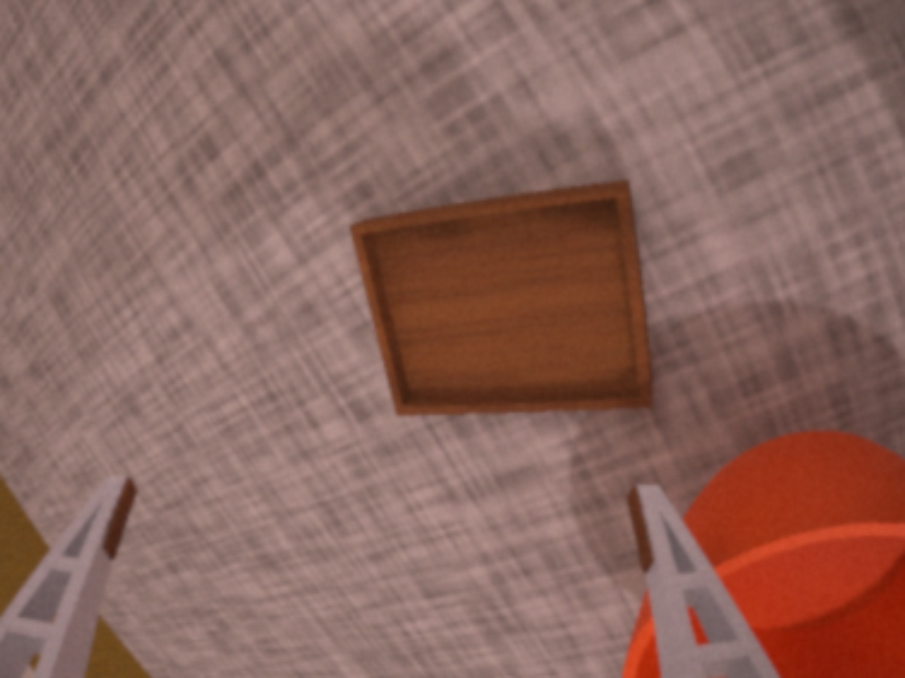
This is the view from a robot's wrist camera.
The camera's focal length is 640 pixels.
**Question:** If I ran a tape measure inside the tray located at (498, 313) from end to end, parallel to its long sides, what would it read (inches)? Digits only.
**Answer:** 3

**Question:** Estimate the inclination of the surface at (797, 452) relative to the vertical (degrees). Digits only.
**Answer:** 15

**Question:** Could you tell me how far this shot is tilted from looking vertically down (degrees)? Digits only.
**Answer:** 29

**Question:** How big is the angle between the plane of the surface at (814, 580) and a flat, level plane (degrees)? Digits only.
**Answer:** 0

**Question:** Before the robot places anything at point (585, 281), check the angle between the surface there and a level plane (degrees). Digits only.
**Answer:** 0

